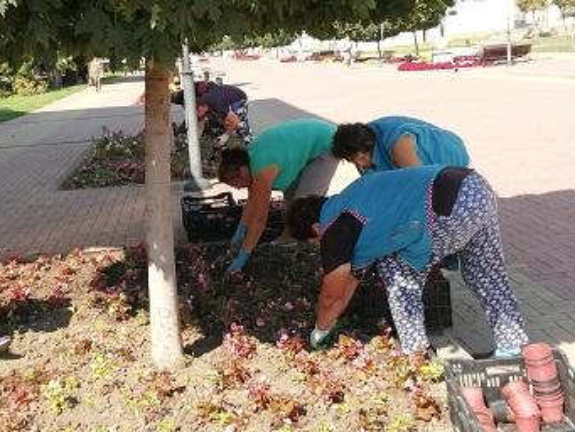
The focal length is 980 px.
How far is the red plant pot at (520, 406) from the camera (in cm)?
350.8
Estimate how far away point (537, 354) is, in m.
3.575
